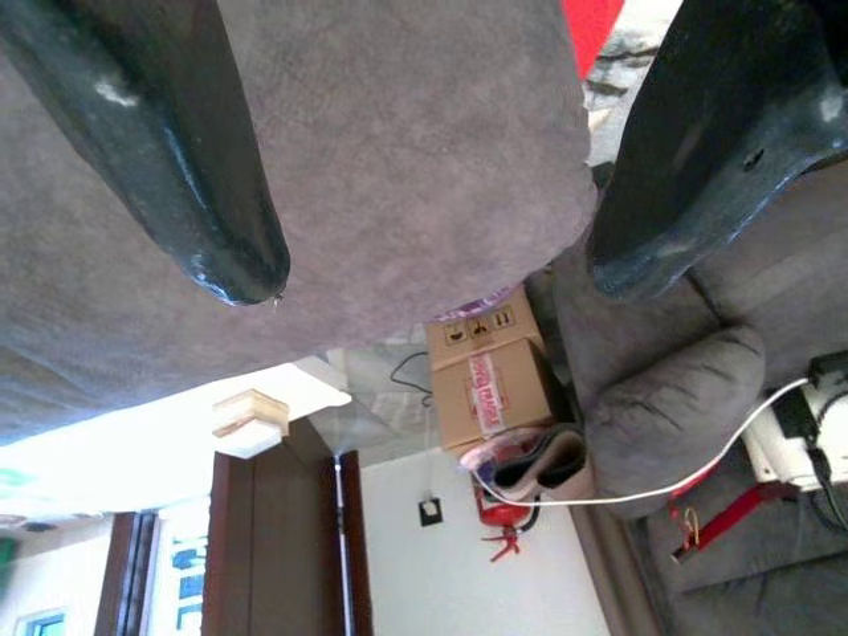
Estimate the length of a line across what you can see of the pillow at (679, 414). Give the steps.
Actual span ≈ 29.0 cm
Edge pixels: (594, 461), (763, 370)
Apparent span = √((763 − 594)² + (461 − 370)²) = 192 px
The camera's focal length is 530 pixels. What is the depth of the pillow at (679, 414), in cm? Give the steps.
Distance = focal length × actual span ÷ apparent span = 530 × 29.0 ÷ 192 = 80.1 cm
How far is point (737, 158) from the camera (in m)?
0.060
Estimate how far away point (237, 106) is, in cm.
7.6
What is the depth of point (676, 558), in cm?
100.2
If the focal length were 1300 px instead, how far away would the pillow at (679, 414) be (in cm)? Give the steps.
Distance = focal length × actual span ÷ apparent span = 1300 × 29.0 ÷ 192 = 196.4 cm
